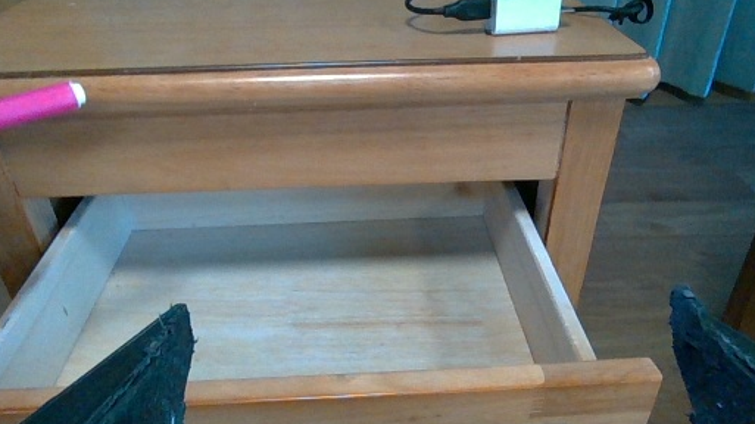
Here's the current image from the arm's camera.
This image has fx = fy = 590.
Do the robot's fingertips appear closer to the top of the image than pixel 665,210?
no
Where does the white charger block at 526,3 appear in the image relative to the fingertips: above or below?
above
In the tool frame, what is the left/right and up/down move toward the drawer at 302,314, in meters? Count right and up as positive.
[-0.065, -0.244]
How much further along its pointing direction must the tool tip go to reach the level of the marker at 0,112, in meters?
0.179
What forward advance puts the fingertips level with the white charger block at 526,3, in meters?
0.337
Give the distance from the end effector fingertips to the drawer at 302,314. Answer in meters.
0.370
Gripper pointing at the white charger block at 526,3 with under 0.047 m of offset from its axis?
no
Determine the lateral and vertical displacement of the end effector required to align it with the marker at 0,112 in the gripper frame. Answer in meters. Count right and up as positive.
[-0.185, -0.037]
